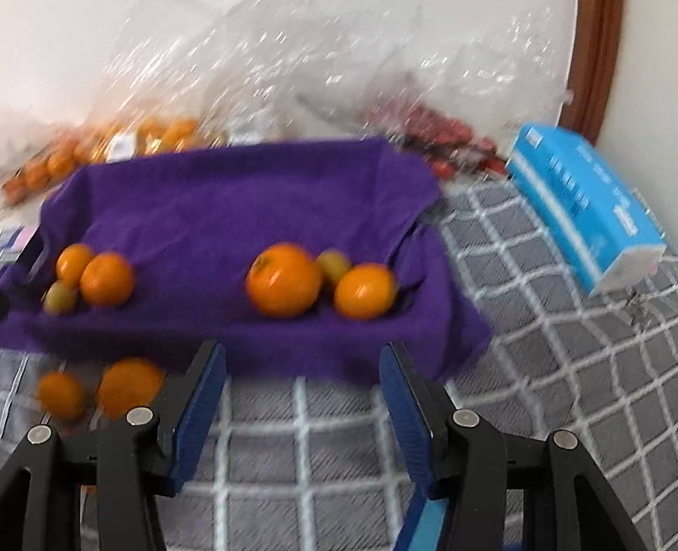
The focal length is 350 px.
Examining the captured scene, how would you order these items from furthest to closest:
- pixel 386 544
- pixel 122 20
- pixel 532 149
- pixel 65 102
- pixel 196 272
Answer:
pixel 65 102 > pixel 122 20 > pixel 532 149 > pixel 196 272 > pixel 386 544

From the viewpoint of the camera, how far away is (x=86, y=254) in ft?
0.731

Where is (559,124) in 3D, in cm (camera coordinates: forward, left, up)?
(46.4, -37.3, 24.0)

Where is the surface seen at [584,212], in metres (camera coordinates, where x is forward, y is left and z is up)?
(0.220, -0.188, 0.044)

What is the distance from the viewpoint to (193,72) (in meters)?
0.324

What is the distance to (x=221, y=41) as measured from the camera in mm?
311

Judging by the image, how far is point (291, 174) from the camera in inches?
12.40

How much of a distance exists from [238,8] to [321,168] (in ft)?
0.740

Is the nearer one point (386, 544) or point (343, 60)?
point (386, 544)

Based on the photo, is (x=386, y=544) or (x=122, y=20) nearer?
(x=386, y=544)

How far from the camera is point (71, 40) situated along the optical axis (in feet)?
0.974

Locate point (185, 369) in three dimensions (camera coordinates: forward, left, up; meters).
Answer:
(0.187, 0.088, -0.056)

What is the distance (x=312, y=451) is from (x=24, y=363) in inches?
8.74

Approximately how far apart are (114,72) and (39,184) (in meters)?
0.186

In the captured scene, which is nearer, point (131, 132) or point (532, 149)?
point (532, 149)

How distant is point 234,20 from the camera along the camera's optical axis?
0.305 meters

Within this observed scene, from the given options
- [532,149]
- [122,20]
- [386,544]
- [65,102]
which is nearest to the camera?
[386,544]

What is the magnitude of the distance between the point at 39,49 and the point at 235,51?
0.327 meters

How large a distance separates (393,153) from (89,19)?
17.11 inches

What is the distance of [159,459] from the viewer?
6.2 cm

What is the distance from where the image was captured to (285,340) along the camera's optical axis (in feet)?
0.579

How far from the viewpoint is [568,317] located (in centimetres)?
21.0

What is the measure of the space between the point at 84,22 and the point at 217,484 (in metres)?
0.537
